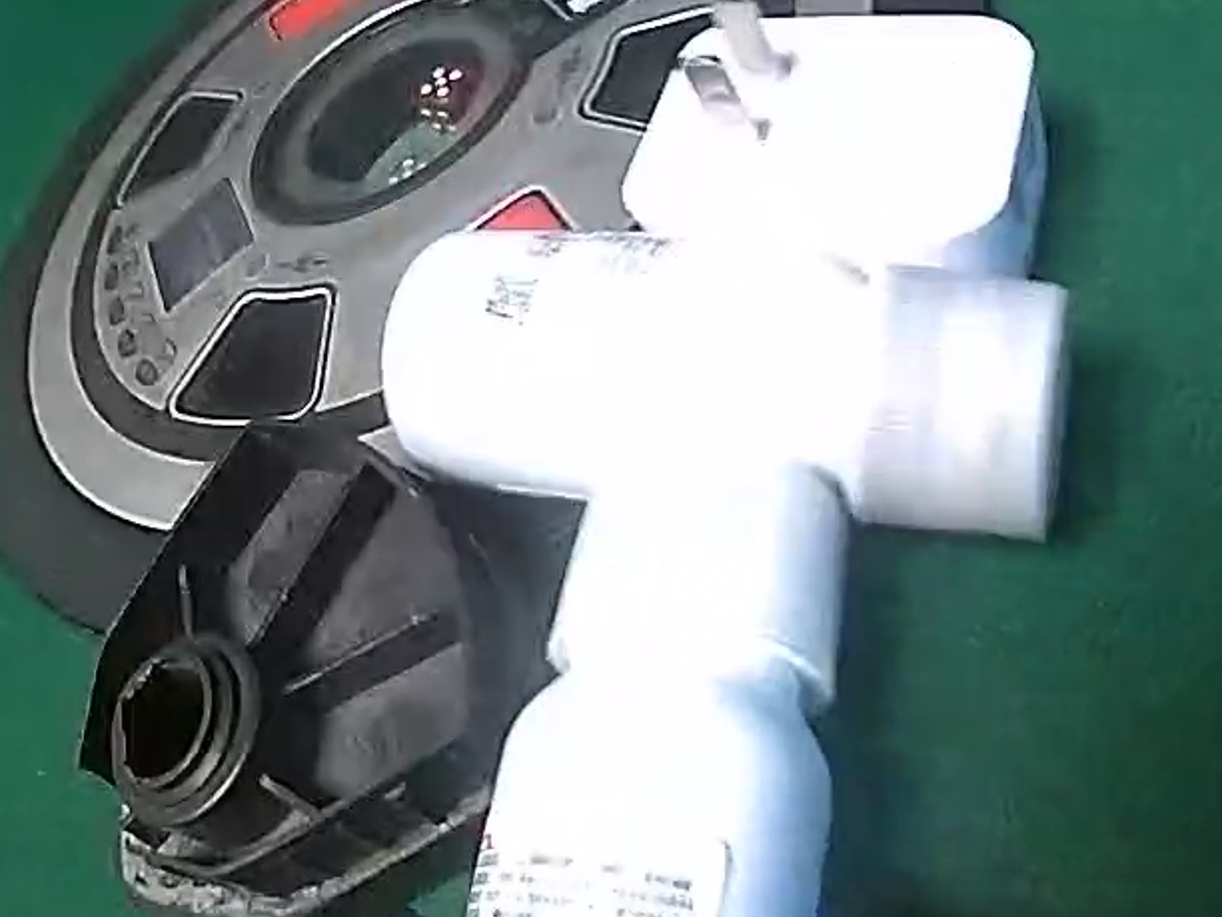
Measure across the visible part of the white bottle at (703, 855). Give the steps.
Physical span ≈ 3.1 cm
Edge pixels: (490, 811), (819, 879)
Apparent span = √((819 - 490)² + (879 - 811)²) = 336 px
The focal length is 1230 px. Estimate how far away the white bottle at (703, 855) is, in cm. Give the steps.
Depth = focal length · physical span / apparent span = 1230 · 3.1 / 336 = 11.3 cm
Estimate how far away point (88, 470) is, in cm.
21.7
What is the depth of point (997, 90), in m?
0.137
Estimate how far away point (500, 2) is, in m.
0.229
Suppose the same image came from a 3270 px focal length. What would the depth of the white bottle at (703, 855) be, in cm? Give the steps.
Depth = focal length · physical span / apparent span = 3270 · 3.1 / 336 = 30.2 cm
